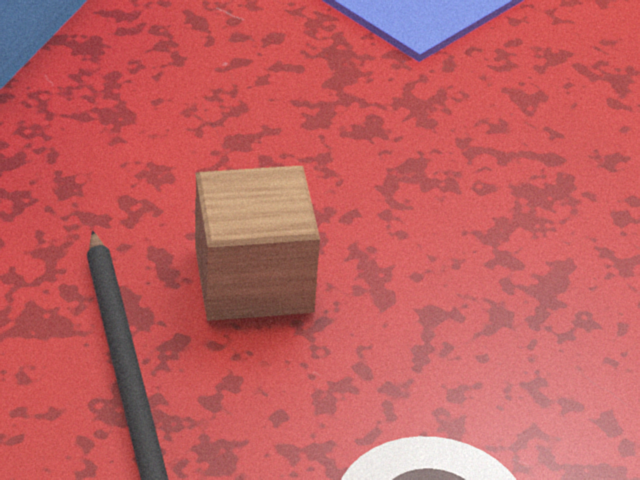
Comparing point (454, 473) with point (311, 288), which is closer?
point (454, 473)

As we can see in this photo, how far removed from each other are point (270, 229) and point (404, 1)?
7.10 inches

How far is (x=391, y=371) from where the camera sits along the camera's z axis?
57.6cm

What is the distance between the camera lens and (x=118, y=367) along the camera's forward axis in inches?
22.14

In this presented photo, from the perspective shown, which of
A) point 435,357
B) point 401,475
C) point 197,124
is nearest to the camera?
point 401,475

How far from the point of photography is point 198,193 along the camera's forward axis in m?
0.584

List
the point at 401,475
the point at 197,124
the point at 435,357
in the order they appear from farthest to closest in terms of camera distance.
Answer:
the point at 197,124, the point at 435,357, the point at 401,475

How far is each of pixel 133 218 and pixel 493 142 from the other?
13.7 cm

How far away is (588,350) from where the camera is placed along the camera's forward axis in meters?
0.588

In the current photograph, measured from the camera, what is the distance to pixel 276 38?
2.302 feet

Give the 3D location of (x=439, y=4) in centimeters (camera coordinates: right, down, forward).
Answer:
(4.7, -9.3, 71.7)

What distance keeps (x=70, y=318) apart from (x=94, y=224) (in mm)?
45

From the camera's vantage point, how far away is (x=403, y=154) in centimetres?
65.5

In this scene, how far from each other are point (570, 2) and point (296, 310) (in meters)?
0.213

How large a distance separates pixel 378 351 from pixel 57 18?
0.668 ft

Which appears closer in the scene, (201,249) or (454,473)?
(454,473)

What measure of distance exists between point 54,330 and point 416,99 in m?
0.176

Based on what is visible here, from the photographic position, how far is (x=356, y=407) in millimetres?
565

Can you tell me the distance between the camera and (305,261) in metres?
0.575

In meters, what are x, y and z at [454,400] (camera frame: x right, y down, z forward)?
(0.042, 0.051, 0.569)

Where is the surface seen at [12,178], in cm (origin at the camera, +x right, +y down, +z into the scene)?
(-10.8, -2.2, 63.4)

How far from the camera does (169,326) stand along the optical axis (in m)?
0.586
